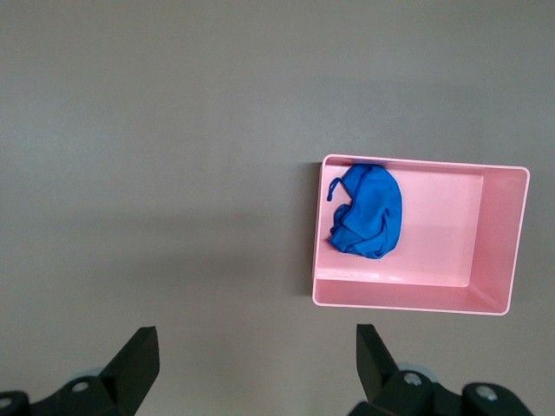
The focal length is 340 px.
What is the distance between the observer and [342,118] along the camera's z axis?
23.78 inches

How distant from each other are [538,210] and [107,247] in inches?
32.29

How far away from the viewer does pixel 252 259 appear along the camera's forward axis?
0.64 meters

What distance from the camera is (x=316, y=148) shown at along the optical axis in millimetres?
612

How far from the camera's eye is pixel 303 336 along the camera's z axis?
661 mm

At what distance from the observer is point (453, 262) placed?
63.6cm

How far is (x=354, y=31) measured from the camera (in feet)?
1.92

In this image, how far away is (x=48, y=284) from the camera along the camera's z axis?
0.65m

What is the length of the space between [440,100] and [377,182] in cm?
18.8

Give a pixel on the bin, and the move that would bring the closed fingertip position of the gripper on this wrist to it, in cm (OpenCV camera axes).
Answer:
(503, 234), offset (38.8, -1.7, 39.6)

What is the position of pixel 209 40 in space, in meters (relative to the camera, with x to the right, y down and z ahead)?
(-0.123, -0.297, 0.586)

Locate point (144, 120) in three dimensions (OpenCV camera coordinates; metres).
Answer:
(-0.245, -0.162, 0.605)

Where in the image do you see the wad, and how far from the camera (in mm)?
[368, 212], 589 mm

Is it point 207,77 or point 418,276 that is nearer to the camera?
point 207,77

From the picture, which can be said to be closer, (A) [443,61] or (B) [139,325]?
(A) [443,61]

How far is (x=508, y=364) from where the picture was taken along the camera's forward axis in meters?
0.67

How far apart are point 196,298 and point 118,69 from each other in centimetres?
44.5

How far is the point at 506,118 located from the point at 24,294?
96.9cm

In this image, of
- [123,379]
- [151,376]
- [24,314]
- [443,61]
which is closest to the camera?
[123,379]
